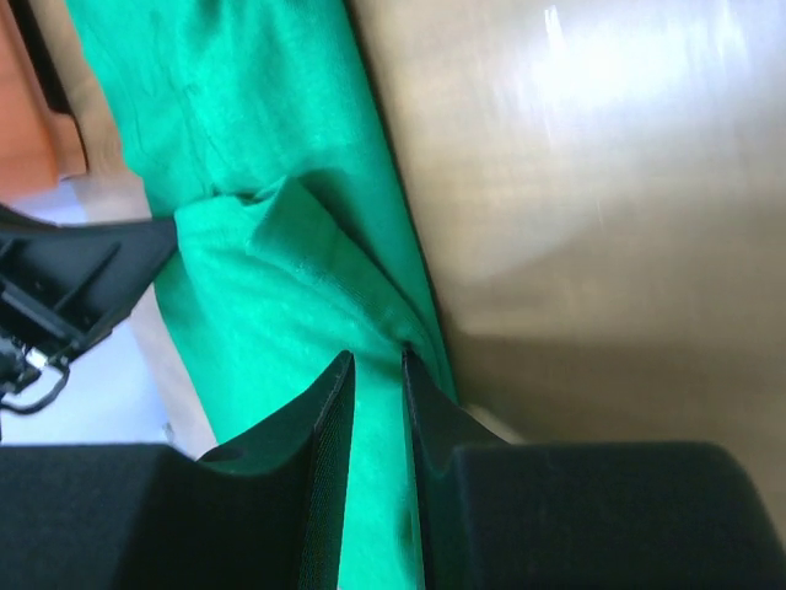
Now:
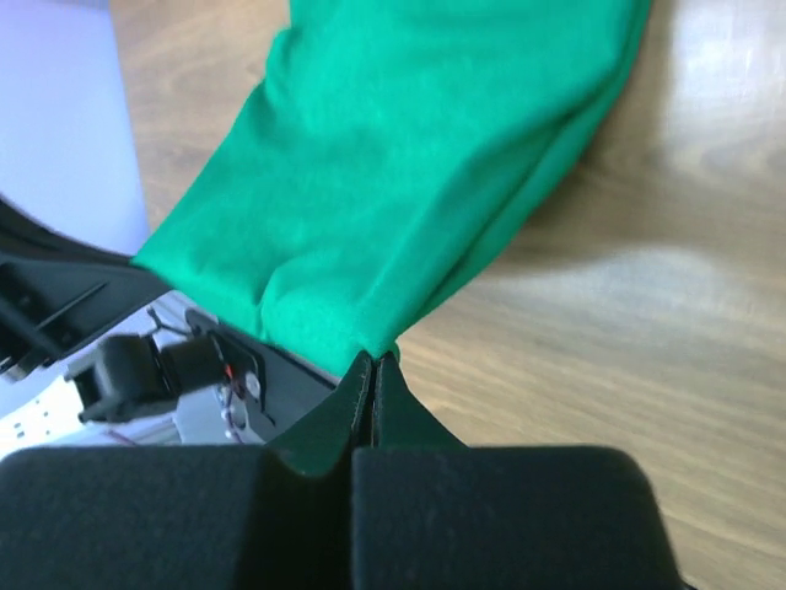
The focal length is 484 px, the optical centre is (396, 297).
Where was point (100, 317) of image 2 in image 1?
moved
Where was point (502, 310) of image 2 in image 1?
out of view
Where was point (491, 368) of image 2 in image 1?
out of view
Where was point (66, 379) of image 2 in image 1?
out of view
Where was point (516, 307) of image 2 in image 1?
out of view
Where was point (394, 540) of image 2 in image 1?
on the gripper
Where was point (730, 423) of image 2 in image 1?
out of view
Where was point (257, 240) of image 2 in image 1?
out of view
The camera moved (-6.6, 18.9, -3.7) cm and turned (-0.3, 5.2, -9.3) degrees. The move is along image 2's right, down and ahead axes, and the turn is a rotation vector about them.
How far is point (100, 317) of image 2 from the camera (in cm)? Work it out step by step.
In image 1: it moved, so can't triangulate
Depth by eye ≈ 29.2 cm
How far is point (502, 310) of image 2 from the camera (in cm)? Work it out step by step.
In image 1: out of view, so can't triangulate
Depth by eye ≈ 25.8 cm
